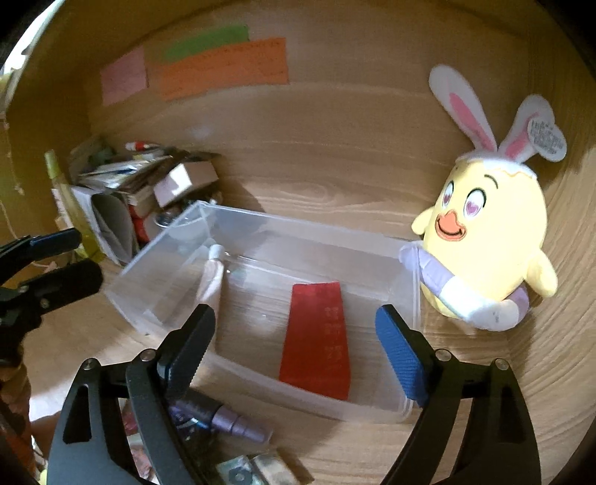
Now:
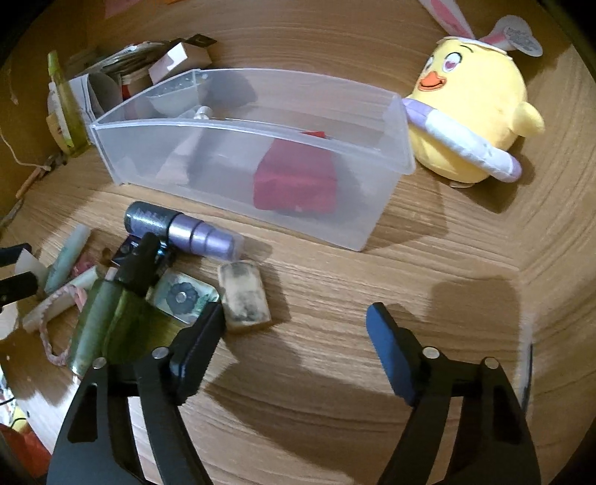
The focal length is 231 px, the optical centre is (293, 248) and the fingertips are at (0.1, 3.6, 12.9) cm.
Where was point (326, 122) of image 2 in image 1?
[340, 271]
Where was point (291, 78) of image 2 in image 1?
[304, 230]
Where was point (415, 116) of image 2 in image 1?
[430, 285]
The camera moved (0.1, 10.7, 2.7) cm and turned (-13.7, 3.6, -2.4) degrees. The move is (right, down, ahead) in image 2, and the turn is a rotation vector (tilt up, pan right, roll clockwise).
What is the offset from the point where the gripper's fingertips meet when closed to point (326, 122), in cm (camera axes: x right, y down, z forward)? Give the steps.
In image 1: (340, 271)
Lens distortion: too large to triangulate
Estimated depth ≈ 23.0 cm
Right of the camera ≈ 3.7 cm
Down from the camera ≈ -14.2 cm
From the fingertips = (right, down, depth) − fingertips = (3.7, -14.2, 23.0) − (0.1, 3.6, 12.9) = (3.6, -17.8, 10.1) cm
Between the fingers? no
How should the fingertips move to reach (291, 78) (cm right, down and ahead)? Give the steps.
In image 1: (304, 230)
Lens distortion: too large to triangulate
Estimated depth ≈ 19.8 cm
Right of the camera ≈ -0.2 cm
Down from the camera ≈ -18.2 cm
From the fingertips = (right, down, depth) − fingertips = (-0.2, -18.2, 19.8) − (0.1, 3.6, 12.9) = (-0.3, -21.8, 6.9) cm
Between the fingers? no
